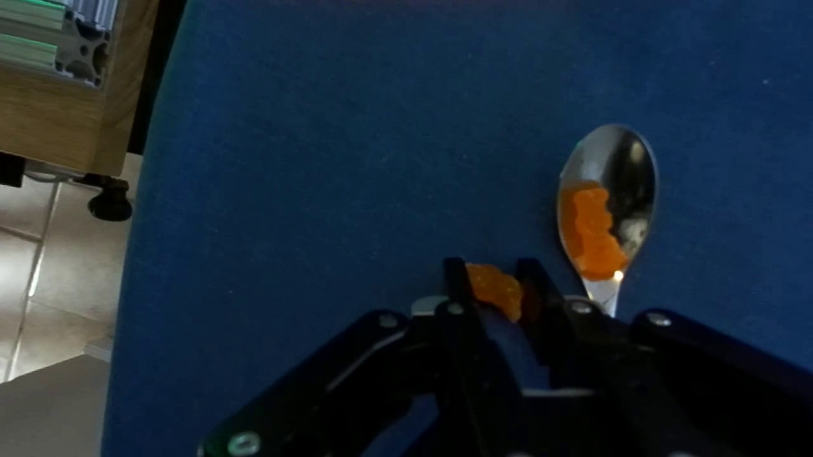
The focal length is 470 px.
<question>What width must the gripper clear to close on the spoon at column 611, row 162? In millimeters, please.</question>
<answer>Around 33 mm across.</answer>
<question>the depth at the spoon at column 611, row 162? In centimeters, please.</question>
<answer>About 16 cm.</answer>
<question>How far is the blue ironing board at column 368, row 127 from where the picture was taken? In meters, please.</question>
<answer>It's 0.18 m away.</answer>
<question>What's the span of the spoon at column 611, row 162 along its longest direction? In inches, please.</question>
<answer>I'd guess 2 in.</answer>
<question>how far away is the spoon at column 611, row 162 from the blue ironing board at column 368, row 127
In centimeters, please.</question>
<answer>It comes to 9 cm.</answer>
